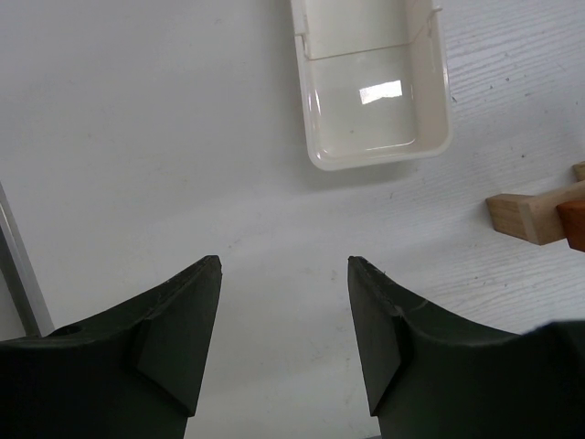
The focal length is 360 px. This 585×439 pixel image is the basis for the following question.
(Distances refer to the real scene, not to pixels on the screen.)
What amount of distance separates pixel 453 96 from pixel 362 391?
27.1 centimetres

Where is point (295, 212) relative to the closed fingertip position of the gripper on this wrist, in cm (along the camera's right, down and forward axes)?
(0.6, -2.7, 16.6)

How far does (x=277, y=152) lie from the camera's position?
31.1 cm

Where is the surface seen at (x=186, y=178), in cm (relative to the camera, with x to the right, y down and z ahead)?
(-9.8, -4.1, 32.1)

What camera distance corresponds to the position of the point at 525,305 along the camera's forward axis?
12.04 inches

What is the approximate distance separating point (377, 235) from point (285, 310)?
107mm

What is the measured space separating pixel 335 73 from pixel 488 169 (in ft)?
0.494

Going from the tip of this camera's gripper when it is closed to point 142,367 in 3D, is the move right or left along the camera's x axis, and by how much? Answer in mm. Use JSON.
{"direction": "left", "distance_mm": 27}

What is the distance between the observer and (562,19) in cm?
27.6

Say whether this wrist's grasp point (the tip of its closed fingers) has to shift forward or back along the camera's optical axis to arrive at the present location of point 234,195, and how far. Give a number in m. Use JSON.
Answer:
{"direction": "forward", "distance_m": 0.169}

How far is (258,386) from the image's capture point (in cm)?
33.9

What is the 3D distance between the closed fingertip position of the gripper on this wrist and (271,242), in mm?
172

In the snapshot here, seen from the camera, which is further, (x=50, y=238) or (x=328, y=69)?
(x=50, y=238)

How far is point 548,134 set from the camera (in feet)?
0.943

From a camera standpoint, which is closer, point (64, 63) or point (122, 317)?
point (122, 317)

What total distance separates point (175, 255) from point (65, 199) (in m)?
0.118

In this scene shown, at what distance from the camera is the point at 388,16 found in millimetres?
286

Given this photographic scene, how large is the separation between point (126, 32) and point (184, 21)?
0.053 meters

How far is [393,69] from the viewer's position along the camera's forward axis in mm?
291

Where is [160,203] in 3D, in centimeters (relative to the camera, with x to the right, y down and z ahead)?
(-12.3, -1.9, 32.6)

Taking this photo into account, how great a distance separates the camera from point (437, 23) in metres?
0.231

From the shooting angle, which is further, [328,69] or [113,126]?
[113,126]

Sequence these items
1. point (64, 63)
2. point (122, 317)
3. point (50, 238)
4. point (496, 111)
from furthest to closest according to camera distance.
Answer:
point (50, 238), point (64, 63), point (496, 111), point (122, 317)

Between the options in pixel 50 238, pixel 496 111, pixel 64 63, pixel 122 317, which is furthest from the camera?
pixel 50 238

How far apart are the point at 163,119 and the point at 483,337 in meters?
0.315

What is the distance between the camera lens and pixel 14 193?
33.9cm

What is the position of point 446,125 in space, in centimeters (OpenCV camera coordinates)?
(10.2, -6.6, 23.9)
